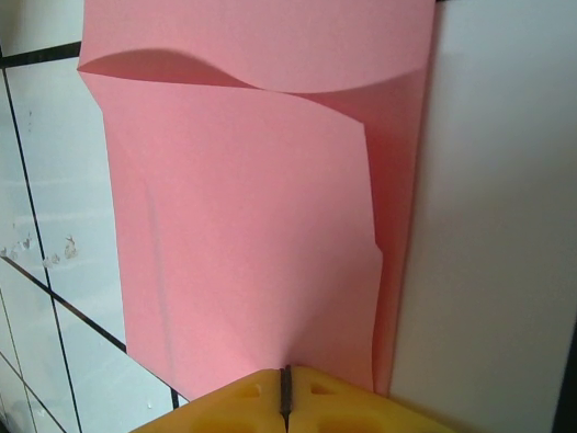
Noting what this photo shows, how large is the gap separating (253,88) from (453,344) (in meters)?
0.056

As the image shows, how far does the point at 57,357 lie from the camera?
0.711ft

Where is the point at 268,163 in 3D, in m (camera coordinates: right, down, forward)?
(-0.004, -0.010, 0.082)

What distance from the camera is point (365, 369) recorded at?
0.257 ft

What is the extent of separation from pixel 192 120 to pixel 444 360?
6.7cm

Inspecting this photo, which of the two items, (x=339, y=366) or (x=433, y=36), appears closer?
(x=433, y=36)

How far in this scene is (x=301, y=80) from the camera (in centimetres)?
7.3

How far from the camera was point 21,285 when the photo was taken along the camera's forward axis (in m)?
0.231

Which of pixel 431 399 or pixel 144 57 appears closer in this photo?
pixel 431 399

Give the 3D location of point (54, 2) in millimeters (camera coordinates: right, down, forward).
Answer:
(-69, -63, 127)

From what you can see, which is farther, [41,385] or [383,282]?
[41,385]

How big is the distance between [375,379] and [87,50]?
0.109 meters

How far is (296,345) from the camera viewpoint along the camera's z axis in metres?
0.089

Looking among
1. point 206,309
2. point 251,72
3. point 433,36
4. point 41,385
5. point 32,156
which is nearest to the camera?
point 433,36

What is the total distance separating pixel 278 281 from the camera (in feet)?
0.289

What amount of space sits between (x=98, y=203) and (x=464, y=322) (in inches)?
4.61

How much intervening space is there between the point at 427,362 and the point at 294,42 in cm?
5.7

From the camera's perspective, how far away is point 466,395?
0.217 ft

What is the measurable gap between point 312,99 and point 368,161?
0.048 feet

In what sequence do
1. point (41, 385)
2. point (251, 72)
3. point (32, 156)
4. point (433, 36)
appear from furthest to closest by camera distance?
1. point (41, 385)
2. point (32, 156)
3. point (251, 72)
4. point (433, 36)

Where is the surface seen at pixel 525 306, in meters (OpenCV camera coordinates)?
(0.032, 0.012, 0.057)

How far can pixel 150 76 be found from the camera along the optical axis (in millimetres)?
100

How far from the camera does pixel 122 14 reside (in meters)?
0.103
